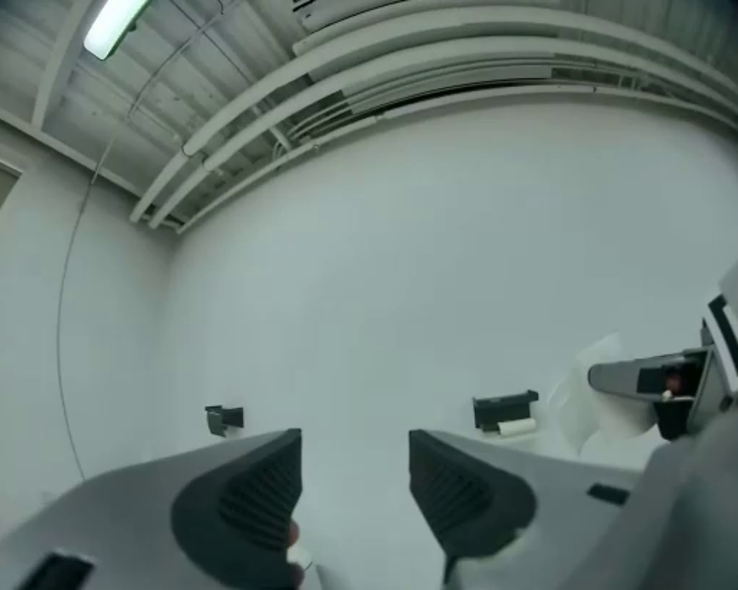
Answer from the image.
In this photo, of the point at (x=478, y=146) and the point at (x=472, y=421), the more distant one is the point at (x=478, y=146).
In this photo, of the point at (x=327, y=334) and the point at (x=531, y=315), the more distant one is the point at (x=327, y=334).
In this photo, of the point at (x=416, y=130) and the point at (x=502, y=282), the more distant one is the point at (x=416, y=130).
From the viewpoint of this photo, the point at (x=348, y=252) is 93.1 cm away.
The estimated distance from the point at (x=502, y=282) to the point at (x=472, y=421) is 46.8 cm.
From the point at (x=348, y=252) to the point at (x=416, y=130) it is 82.4 cm.
